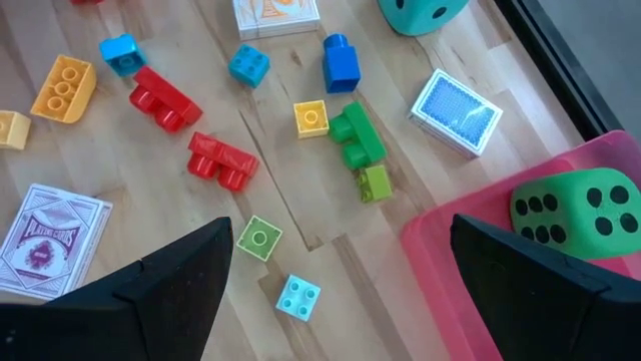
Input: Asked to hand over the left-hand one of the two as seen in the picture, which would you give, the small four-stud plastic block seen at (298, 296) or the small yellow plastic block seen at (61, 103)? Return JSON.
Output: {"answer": "the small yellow plastic block"}
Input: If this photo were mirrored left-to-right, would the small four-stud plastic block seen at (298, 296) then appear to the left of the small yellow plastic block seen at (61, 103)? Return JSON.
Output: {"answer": "yes"}
